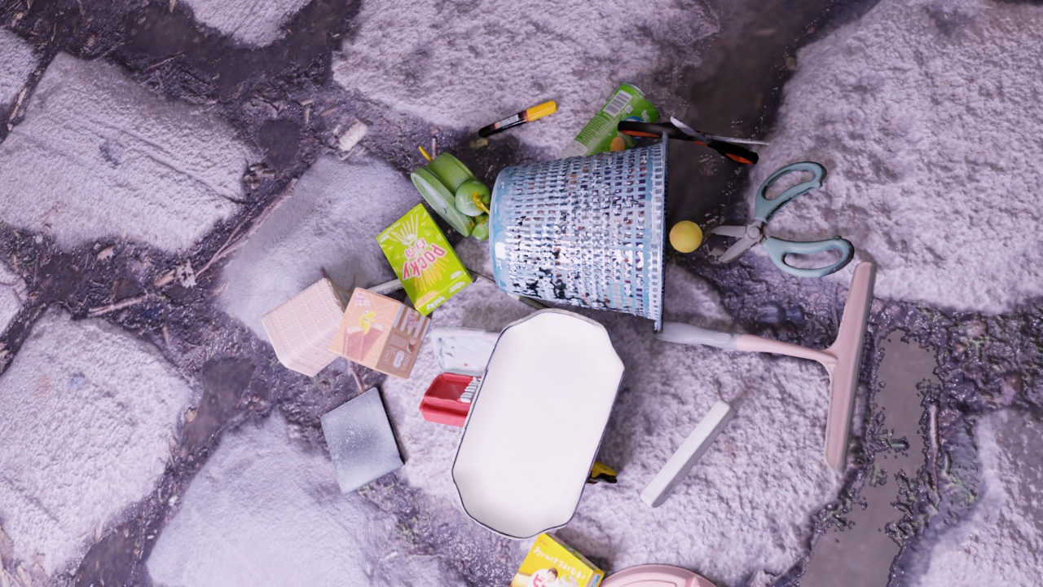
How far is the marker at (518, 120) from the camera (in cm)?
108.7
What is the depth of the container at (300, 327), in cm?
106.1
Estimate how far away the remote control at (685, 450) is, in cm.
86.3
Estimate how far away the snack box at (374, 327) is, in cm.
101.8
